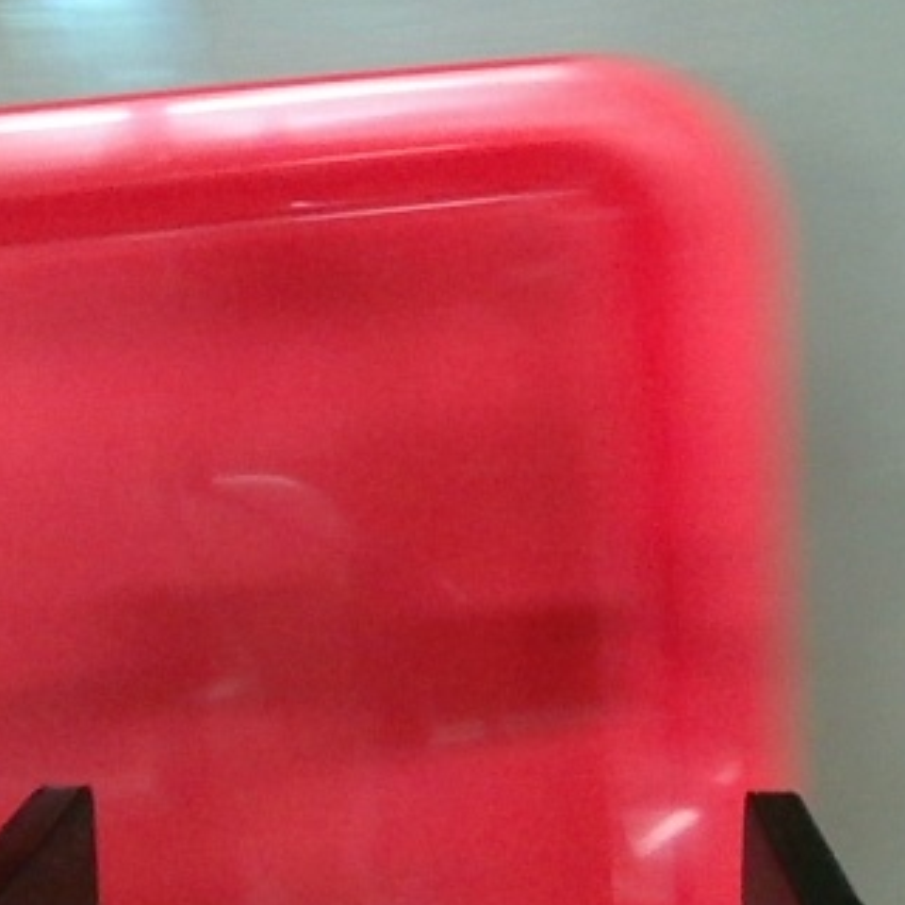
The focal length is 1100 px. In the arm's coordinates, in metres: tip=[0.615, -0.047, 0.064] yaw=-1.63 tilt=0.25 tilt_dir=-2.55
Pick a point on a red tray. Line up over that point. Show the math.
Red tray: pixel (272, 465)
Spot straight below the gripper: (393, 609)
Offset right in the picture ≈ -0.022 m
Offset up in the picture ≈ 0.033 m
Picture right, in the arm's axes = (cos(yaw), sin(yaw)) = (cos(-1.63), sin(-1.63)) = (-0.059, -0.998)
Picture up, in the arm's axes = (-sin(yaw), cos(yaw)) = (0.998, -0.059)
Move = offset right × picture right + offset up × picture up = -0.022 × (-0.059, -0.998) + 0.033 × (0.998, -0.059) = (0.034, 0.020) m
Goal = tip + move = (0.615, -0.047) + (0.034, 0.020) = (0.649, -0.027) m
Length of the move = √(0.034² + 0.020²) = 0.039 m
Already lined up (within 0.02 m)? 0.039 ≥ 0.02, so no
